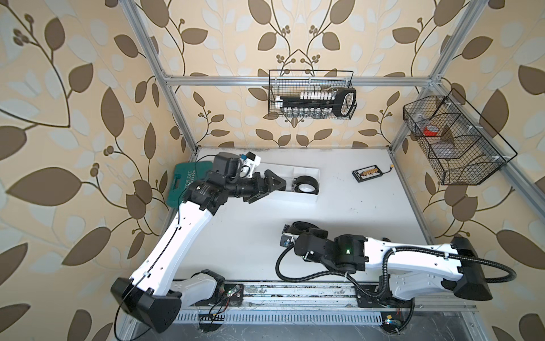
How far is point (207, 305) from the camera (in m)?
0.729
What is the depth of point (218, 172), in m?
0.524
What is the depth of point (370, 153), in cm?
120.9
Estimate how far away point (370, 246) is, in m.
0.486
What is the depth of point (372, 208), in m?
0.983
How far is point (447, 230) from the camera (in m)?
0.874
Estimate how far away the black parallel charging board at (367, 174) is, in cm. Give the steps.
Edges: (354, 177), (380, 170)
True size ≈ 14.6 cm
Apparent size = √((380 − 354)² + (177 − 170)²) = 27 px
Focal length ≈ 210 px
Distance = focal length × true size / apparent size = 210 × 14.6 / 27 = 113.6 cm
